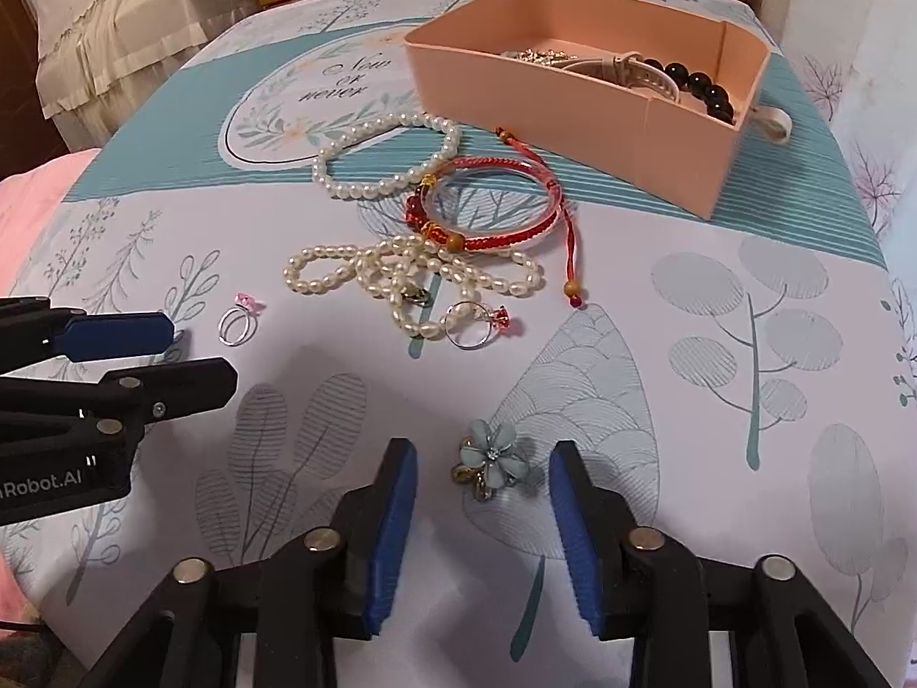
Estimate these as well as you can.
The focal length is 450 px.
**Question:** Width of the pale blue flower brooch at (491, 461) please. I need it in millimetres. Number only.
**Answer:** 22

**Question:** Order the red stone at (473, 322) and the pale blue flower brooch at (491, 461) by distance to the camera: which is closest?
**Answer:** pale blue flower brooch

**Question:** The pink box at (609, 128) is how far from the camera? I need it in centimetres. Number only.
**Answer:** 16.9

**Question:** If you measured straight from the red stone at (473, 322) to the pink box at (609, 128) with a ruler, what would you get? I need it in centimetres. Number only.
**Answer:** 10.1

